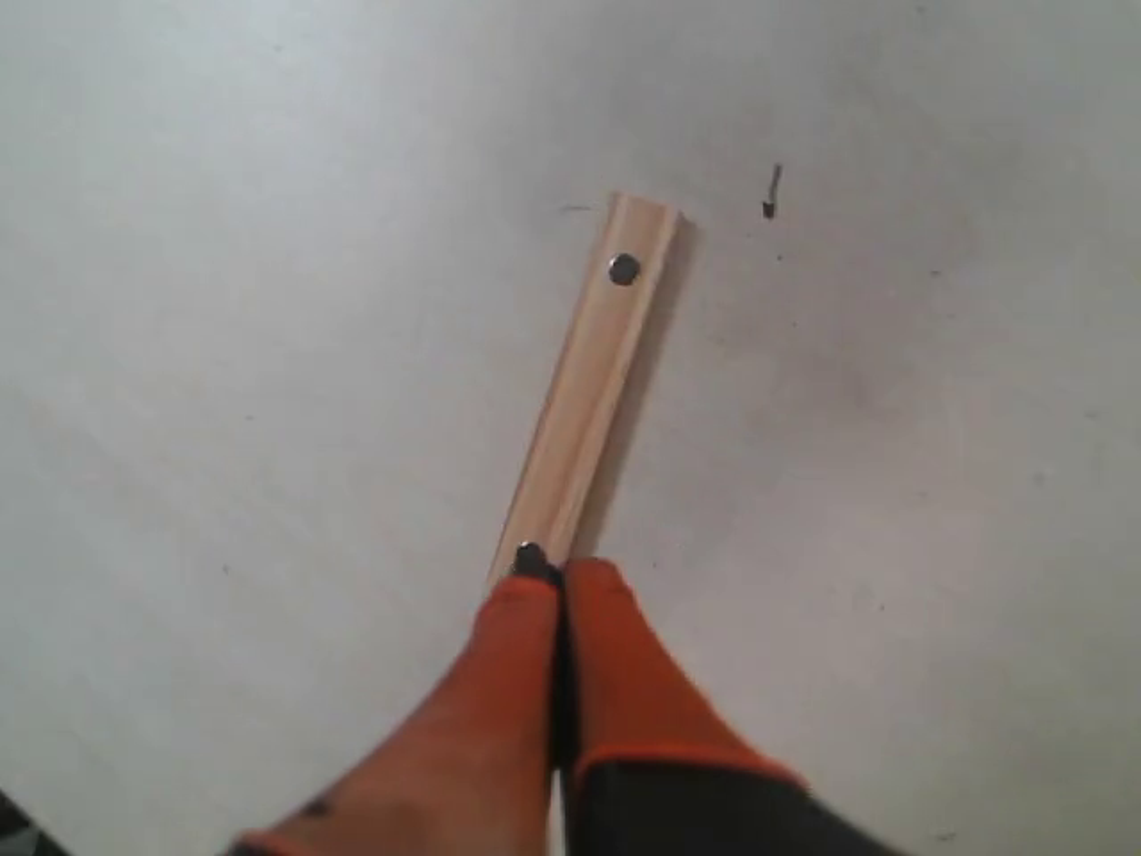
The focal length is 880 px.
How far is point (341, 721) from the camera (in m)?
0.236
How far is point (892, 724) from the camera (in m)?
0.211
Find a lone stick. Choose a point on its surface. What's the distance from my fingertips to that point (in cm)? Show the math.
Where the fingertips would meet: pixel (564, 623), depth ≈ 12.0 cm
Lone stick: pixel (589, 382), depth ≈ 21.6 cm
Ahead = object depth - fingertip depth = 21.6 - 12.0 = 9.6 cm
Right of the fingertips ≈ 0.6 cm
Down from the fingertips ≈ -3.4 cm
Straight-line distance = sqrt(ahead^2 + right^2 + down^2) = sqrt(9.6^2 + 0.6^2 + (-3.4)^2) = 10.2 cm
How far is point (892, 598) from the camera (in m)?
0.210
